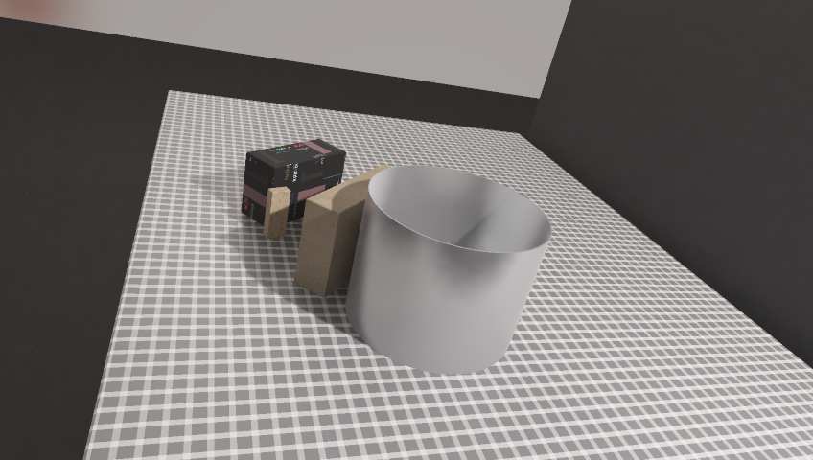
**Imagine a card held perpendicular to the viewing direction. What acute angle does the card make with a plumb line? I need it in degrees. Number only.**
27

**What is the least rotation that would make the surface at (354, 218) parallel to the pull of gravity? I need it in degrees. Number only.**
0

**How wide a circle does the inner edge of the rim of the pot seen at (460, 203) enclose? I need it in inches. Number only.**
6.3

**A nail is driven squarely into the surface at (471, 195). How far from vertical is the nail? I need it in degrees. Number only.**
90

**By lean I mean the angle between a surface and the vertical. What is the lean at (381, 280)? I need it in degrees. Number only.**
0

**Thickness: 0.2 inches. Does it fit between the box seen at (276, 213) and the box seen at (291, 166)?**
Yes.

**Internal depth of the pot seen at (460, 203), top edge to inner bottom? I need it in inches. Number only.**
4.7

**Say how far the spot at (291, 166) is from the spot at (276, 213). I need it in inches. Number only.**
2.2

